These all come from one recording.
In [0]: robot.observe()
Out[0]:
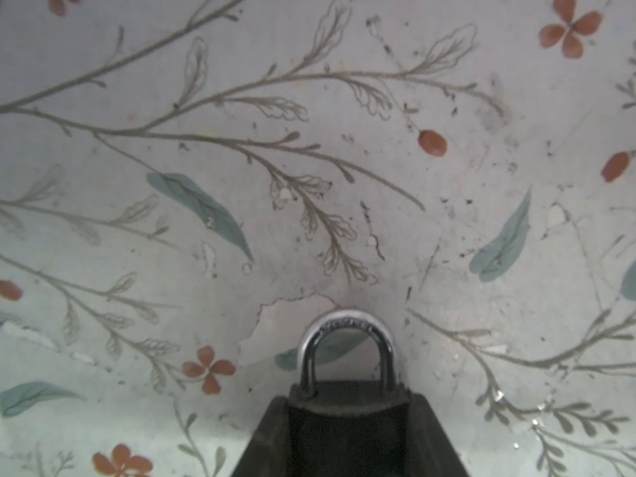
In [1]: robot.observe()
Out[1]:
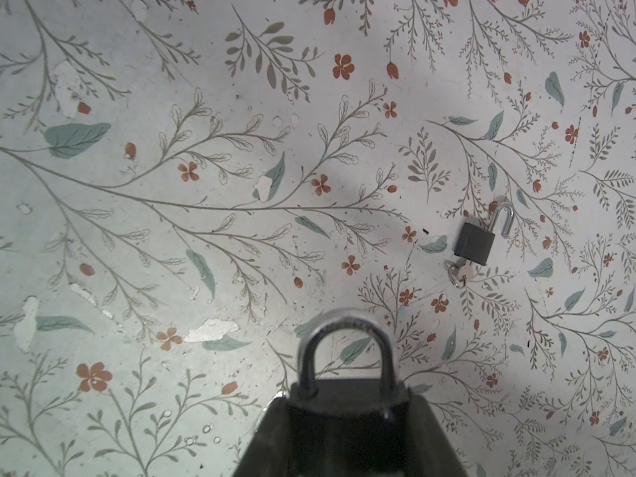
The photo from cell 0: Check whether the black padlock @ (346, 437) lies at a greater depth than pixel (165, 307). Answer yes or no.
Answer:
no
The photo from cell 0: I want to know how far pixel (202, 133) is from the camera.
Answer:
9.1 centimetres
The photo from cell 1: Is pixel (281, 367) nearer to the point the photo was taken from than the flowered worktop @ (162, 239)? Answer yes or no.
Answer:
no
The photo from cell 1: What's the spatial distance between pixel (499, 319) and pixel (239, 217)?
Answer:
25.5 centimetres
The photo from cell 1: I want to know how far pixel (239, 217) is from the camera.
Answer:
23.0 centimetres
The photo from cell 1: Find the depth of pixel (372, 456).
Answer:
8.5 centimetres
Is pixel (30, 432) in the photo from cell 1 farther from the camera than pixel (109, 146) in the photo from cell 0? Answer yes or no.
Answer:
yes
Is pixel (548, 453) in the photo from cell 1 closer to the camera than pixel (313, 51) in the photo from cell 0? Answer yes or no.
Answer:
no
